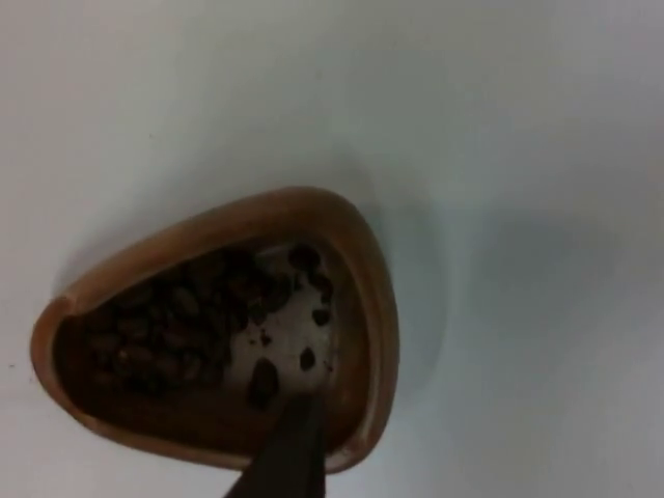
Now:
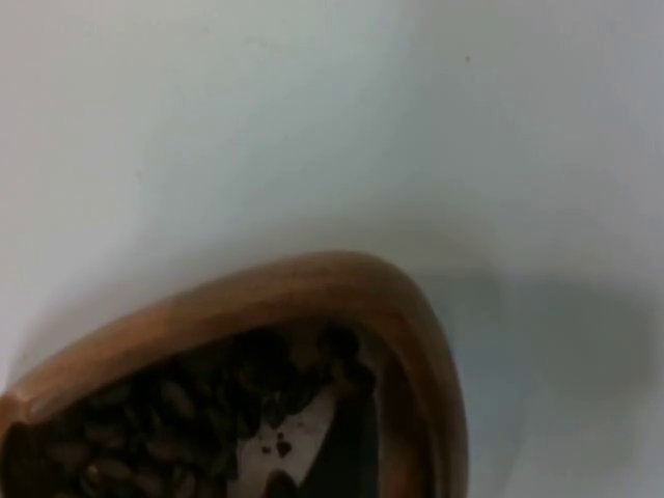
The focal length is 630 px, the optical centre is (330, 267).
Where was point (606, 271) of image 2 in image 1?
[506, 202]
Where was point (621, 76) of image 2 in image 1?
[515, 51]
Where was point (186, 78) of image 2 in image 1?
[183, 59]
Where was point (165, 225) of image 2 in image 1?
[170, 173]
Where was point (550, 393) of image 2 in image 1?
[467, 296]
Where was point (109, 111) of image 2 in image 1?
[124, 85]
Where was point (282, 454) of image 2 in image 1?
[265, 345]
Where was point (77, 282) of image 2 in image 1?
[104, 219]
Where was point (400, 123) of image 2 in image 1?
[348, 91]
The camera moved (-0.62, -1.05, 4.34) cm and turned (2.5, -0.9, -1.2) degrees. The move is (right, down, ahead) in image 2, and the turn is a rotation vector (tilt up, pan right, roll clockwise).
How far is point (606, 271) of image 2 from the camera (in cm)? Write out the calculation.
Same point in image 1: (506, 202)
Lens distortion: small
Corrected for the turn = (506, 202) rotated by (-2.5, 0.9, 1.2) degrees = (517, 233)
Shift in x = 517 - 606 = -89 px
Pixels from centre = 517 - 330 = 187 px
Depth = (focal length × move right - pixels from centre × move ahead) / shift = (630 × (-0.62) - 187 × 4.34) / (-89) = (-390.6 - 811.58) / (-89) = -1202.18 / (-89) = 13.5 cm
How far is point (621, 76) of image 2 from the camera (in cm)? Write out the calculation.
Same point in image 1: (515, 51)
Lens distortion: small
Corrected for the turn = (515, 51) rotated by (-2.5, 0.9, 1.2) degrees = (527, 84)
Shift in x = 527 - 621 = -94 px
Pixels from centre = 527 - 330 = 197 px
Depth = (focal length × move right - pixels from centre × move ahead) / shift = (630 × (-0.62) - 197 × 4.34) / (-94) = (-390.6 - 854.98) / (-94) = -1245.58 / (-94) = 13.3 cm
